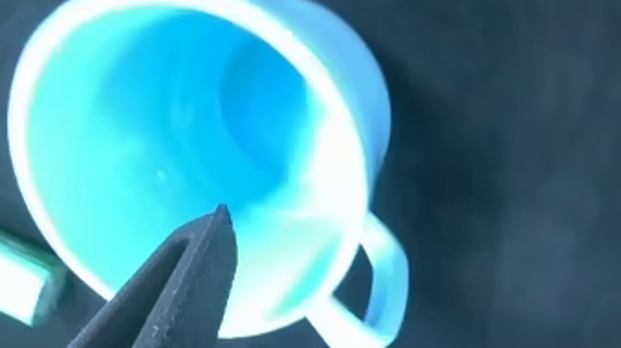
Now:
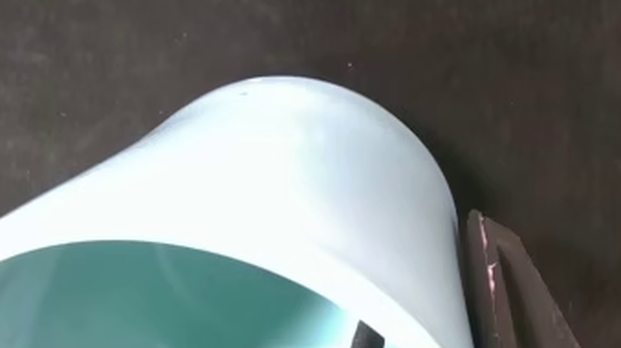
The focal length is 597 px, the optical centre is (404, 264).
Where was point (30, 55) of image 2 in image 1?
out of view
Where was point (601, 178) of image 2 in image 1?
[545, 68]
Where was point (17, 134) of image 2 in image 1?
hidden
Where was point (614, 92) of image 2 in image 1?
out of view
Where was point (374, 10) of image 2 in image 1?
out of view
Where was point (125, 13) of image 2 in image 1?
out of view
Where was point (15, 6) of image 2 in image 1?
out of view
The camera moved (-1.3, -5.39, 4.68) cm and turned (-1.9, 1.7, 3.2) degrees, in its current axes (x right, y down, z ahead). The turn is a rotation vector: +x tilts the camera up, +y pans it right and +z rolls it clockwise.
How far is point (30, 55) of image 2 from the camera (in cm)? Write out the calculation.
Same point in image 1: out of view, so can't triangulate
Depth ≈ 14.2 cm
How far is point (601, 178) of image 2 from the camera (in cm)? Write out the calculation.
Same point in image 1: (545, 68)
Lens distortion: small
Corrected for the turn = (545, 68) rotated by (1.9, -1.7, -3.2) degrees = (516, 40)
Parallax in y = 40 - 178 = -138 px
Pixels from centre = 40 - 264 = -224 px
Depth = (focal length · move down - pixels from centre · move ahead) / parallax = (597 · (-5.39) - (-224) · 4.68) / (-138) = (-3217.83 - (-1048.32)) / (-138) = -2169.51 / (-138) = 15.7 cm
